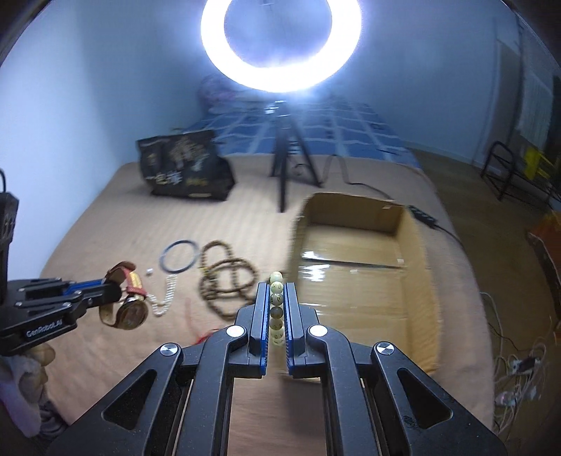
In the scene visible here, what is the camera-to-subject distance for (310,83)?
10.87 inches

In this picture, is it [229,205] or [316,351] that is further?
[229,205]

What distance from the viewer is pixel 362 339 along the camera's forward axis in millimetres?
221

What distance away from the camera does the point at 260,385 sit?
19.8cm

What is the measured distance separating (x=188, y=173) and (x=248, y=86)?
21.6cm

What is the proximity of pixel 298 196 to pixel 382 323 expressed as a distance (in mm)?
292

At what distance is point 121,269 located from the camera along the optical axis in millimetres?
151

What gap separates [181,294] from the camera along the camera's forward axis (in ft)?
0.936

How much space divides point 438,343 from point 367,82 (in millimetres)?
1617

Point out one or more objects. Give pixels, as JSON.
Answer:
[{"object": "cream bead bracelet", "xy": [276, 309]}]

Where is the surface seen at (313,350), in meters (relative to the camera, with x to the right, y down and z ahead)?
(0.014, 0.045, 0.073)

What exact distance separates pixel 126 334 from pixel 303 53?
497mm

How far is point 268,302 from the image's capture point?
0.104 meters

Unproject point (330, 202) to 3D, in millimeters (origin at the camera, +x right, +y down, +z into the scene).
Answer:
(86, -48, 332)

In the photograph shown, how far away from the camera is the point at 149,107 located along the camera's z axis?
2.192ft

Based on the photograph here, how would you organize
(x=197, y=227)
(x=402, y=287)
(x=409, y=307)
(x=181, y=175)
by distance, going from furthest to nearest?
(x=181, y=175) → (x=197, y=227) → (x=402, y=287) → (x=409, y=307)

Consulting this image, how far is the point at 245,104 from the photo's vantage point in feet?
3.276

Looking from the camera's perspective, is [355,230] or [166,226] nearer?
[355,230]
